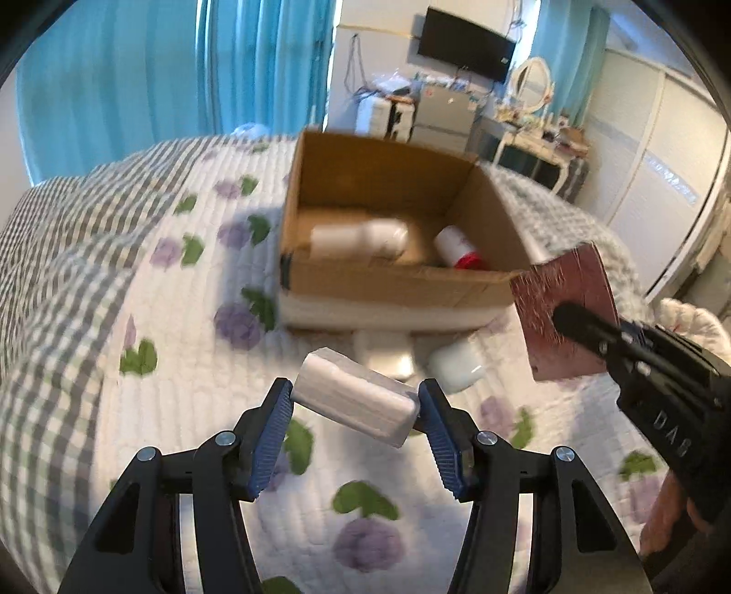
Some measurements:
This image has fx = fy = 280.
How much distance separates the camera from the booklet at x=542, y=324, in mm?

roughly 133 millimetres

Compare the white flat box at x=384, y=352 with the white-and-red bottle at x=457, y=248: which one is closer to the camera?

the white flat box

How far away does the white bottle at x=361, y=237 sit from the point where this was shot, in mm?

roughly 268 millimetres

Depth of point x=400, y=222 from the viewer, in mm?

roughly 343 millimetres

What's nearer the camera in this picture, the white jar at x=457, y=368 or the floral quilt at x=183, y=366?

the floral quilt

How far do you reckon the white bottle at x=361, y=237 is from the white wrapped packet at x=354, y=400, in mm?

roughly 201 millimetres

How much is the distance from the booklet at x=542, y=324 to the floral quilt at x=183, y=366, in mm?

roughly 241 millimetres

